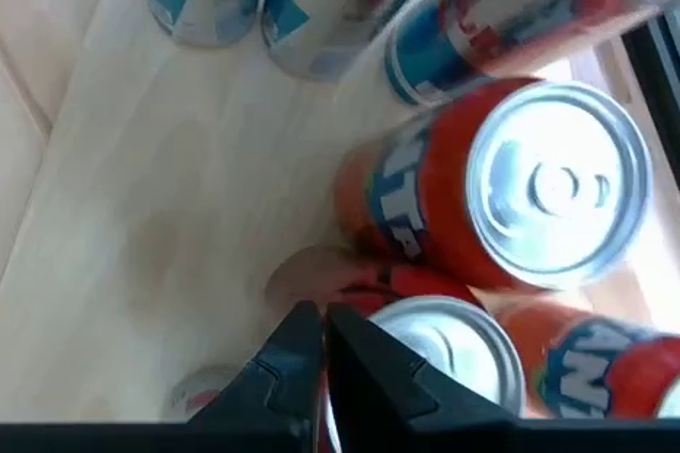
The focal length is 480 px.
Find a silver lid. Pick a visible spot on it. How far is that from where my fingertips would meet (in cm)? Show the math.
Where the fingertips would meet: at (331, 326), depth ≈ 10.9 cm
Silver lid: at (559, 163), depth ≈ 12.5 cm
Ahead = object depth − fingertip depth = 12.5 − 10.9 = 1.6 cm
Right of the fingertips ≈ 6.2 cm
Down from the fingertips ≈ -4.0 cm
Straight-line distance = √(ahead² + right² + down²) = √(1.6² + 6.2² + (-4.0)²) = 7.5 cm
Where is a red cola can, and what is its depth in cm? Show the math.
Location: (498, 192)
Edge pixels: (493, 82), (493, 289)
Size in the image = 289 − 82 = 207 px
True size ≈ 5.7 cm
Distance from the camera = focal length × true size / size in the image = 480 × 5.7 / 207 = 13.2 cm
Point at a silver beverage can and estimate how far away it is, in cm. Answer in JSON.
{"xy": [437, 324], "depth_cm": 12.1}
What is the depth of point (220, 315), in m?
0.237
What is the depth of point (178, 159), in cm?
22.9
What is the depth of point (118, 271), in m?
0.228
